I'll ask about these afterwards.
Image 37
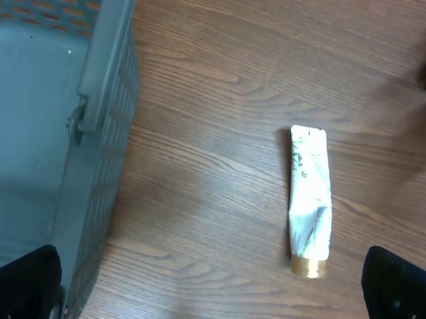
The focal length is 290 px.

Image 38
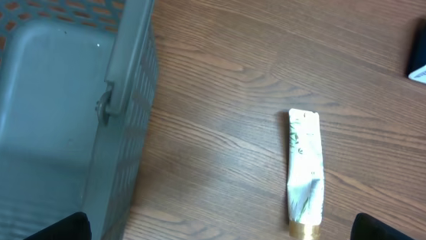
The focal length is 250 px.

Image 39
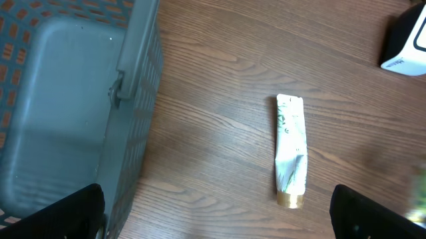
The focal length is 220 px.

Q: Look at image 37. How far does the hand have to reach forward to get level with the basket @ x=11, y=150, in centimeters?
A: about 29 centimetres
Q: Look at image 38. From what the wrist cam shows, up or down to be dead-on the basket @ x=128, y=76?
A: up
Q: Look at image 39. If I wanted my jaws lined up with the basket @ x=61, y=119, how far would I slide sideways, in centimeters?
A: left 29 centimetres
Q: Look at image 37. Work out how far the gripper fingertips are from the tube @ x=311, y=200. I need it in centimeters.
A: about 34 centimetres
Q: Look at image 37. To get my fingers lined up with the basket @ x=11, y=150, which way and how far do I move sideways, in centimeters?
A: left 27 centimetres
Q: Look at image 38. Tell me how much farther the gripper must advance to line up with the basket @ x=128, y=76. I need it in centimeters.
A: about 8 centimetres
